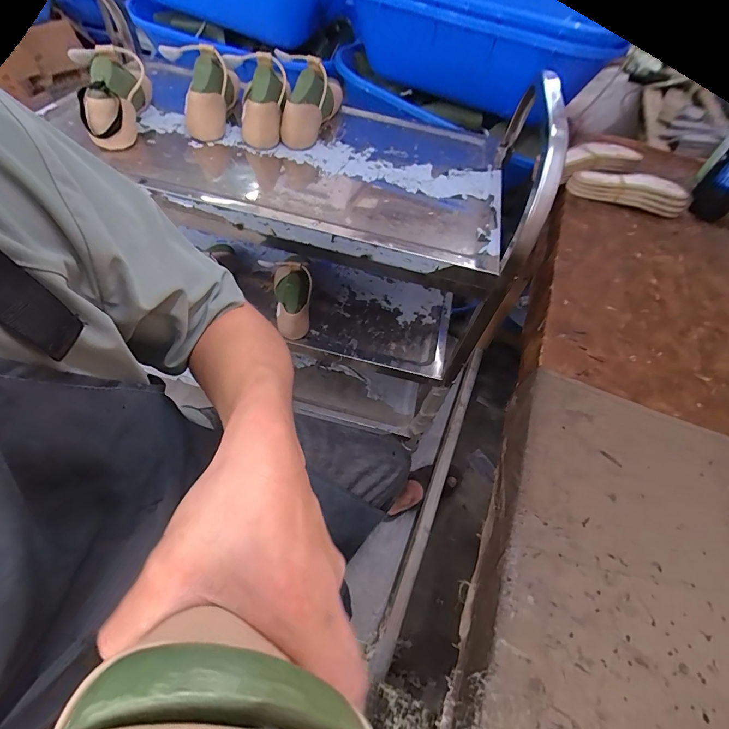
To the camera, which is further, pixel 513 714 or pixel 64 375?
pixel 513 714

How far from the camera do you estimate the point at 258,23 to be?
0.948 m

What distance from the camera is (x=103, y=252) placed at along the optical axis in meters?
0.221

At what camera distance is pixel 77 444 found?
0.218 metres

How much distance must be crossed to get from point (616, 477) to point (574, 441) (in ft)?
0.172

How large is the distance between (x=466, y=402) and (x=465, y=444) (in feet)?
0.483

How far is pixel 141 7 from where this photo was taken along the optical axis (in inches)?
39.70

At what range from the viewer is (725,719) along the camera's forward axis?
11.80 inches

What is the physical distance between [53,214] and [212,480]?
16.7 centimetres

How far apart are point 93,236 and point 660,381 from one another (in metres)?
0.619

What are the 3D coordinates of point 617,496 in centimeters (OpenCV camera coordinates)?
(26.5, 13.8, 39.5)

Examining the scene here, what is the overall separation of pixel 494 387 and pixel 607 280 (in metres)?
0.733

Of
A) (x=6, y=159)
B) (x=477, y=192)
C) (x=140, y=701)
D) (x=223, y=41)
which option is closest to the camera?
(x=140, y=701)

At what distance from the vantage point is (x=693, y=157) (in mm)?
872

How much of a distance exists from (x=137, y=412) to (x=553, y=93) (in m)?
0.651

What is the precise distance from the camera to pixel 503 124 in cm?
80.8

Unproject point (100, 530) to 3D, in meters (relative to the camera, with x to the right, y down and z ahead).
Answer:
(-0.173, 0.109, 0.248)

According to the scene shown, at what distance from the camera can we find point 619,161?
76.8 cm

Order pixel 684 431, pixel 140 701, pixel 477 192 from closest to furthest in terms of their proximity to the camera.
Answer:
pixel 140 701 < pixel 684 431 < pixel 477 192

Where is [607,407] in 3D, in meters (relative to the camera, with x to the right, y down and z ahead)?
(0.295, 0.052, 0.460)

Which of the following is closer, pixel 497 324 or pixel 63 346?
pixel 63 346

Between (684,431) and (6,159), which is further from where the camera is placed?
(684,431)

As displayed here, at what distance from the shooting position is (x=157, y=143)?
0.656 meters
